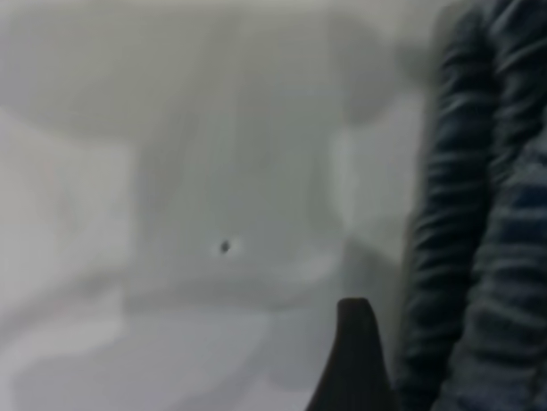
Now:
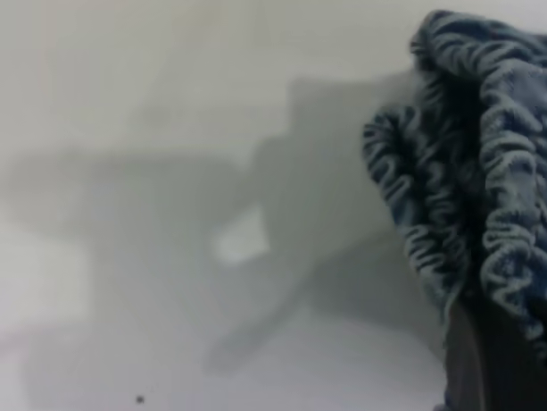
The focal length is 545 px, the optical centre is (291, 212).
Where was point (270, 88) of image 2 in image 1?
out of view
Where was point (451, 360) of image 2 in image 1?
on the gripper
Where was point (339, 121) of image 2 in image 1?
out of view
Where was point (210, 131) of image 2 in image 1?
out of view
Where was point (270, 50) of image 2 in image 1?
out of view
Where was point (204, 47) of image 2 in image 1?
out of view
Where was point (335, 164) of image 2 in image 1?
out of view
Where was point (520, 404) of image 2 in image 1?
on the gripper
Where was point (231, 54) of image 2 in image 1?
out of view
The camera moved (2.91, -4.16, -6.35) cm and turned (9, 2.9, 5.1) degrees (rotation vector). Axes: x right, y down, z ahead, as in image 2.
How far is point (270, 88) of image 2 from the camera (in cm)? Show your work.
Match in image 1: out of view, so can't triangulate
Depth ≈ 31.1 cm
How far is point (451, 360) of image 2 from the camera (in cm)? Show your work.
Match in image 1: it moves with the camera, so can't triangulate
Depth ≈ 11.9 cm
